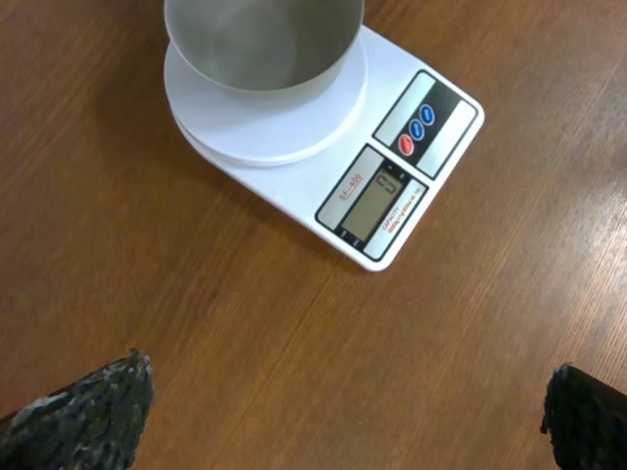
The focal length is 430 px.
<question>Check whether the white scale at column 345, row 156 sits less than 10 cm away from the jaw tips. Write 1 for yes and 0 for no.</question>
<answer>0</answer>
